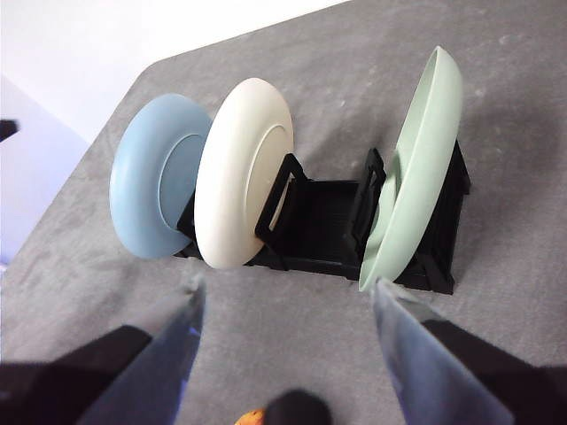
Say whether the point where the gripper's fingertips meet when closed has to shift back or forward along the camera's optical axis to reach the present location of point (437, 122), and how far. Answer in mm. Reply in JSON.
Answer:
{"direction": "forward", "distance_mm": 108}

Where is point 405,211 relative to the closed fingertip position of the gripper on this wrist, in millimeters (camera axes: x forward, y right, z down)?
(108, 70, -26)

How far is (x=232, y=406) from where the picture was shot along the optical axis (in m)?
0.396

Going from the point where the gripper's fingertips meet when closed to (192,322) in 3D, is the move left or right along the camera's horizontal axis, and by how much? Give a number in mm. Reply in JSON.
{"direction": "left", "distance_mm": 29}

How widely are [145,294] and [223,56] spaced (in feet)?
1.750

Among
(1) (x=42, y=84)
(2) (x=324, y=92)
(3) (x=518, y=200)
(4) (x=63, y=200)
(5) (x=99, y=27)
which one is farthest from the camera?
(1) (x=42, y=84)

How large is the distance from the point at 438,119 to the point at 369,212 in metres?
0.162

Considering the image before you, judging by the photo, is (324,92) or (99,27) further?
(99,27)

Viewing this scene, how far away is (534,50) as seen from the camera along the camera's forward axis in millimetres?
448

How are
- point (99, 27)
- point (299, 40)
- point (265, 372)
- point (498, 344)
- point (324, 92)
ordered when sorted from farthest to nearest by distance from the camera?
point (99, 27) → point (299, 40) → point (324, 92) → point (265, 372) → point (498, 344)

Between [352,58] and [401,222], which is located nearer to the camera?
[401,222]

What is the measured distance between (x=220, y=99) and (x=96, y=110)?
2.637ft

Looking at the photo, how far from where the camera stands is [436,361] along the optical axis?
0.091 meters

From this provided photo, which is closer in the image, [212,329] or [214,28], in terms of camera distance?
[212,329]

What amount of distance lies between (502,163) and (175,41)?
82.0 cm

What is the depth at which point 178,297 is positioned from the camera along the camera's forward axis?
0.111 metres

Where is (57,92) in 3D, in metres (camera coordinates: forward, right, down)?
(1.335, -0.777, -0.396)

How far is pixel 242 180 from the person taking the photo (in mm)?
348

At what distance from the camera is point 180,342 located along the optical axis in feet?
0.354

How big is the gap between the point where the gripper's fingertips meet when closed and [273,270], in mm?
336

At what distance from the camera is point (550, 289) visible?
31.5 centimetres

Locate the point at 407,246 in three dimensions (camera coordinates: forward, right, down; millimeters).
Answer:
(258, 75, 23)

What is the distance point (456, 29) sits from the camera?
532 millimetres

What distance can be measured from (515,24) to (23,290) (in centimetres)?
87.1

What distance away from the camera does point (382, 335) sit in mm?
123

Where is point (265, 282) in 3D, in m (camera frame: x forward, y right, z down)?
(0.461, -0.029, 0.083)

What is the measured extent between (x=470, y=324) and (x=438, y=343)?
10.79 inches
